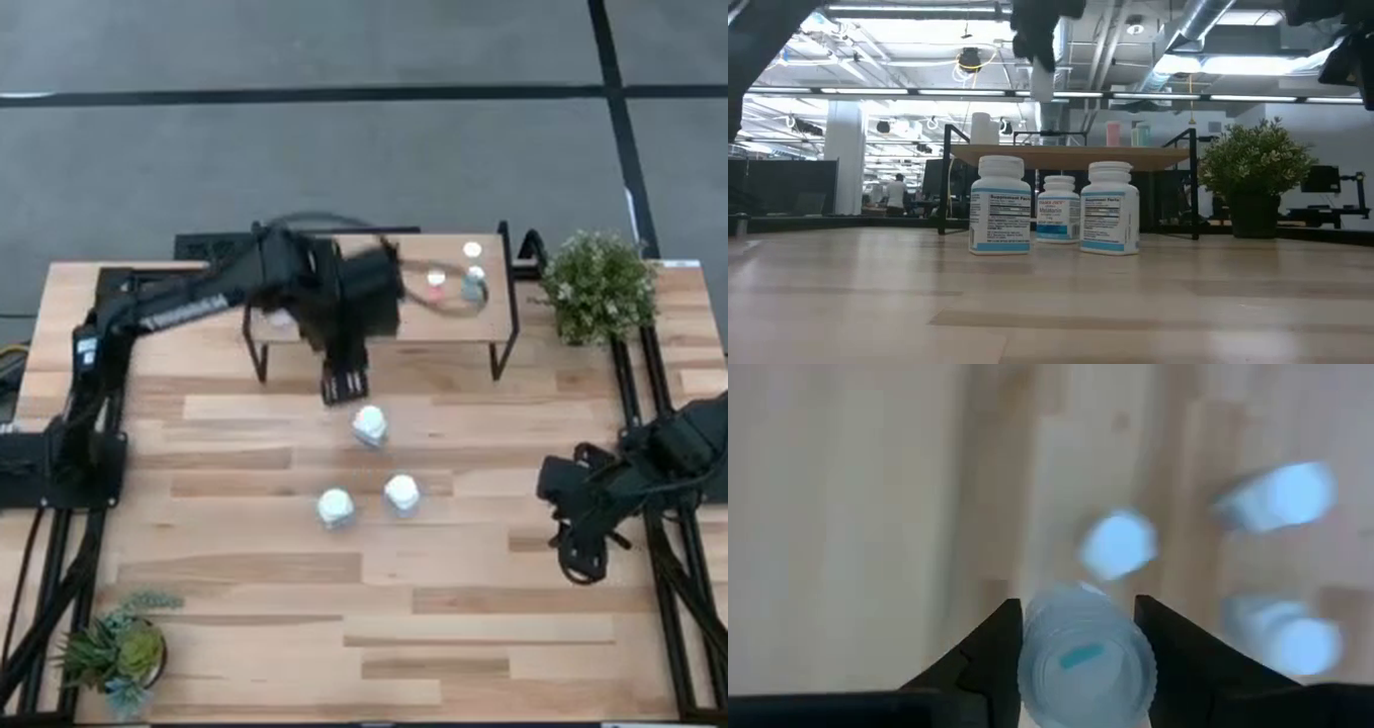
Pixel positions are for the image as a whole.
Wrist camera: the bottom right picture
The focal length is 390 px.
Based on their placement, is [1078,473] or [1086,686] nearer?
[1086,686]

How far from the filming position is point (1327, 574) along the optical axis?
33.7cm

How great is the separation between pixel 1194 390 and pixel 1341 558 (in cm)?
19.3

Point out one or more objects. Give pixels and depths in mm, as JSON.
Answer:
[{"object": "small pale-capped medicine bottle", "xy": [1085, 677], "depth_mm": 87}]

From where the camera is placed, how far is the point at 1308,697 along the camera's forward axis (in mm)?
45

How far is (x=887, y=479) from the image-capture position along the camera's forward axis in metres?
0.336

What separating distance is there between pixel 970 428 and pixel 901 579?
0.148 meters

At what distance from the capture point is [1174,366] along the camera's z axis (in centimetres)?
33.0

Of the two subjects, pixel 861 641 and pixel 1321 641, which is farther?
pixel 861 641

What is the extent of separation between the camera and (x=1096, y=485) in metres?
0.335

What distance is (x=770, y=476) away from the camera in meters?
0.336

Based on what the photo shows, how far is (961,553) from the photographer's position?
0.338 metres

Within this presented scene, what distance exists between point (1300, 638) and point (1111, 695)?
0.749 feet

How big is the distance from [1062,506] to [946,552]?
0.111 metres

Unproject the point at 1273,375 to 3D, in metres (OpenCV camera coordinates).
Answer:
(0.188, -0.144, 0.330)

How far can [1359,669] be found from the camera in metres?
0.340

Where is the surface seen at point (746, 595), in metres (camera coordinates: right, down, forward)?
(-0.282, 0.046, 0.342)

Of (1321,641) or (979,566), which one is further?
(979,566)
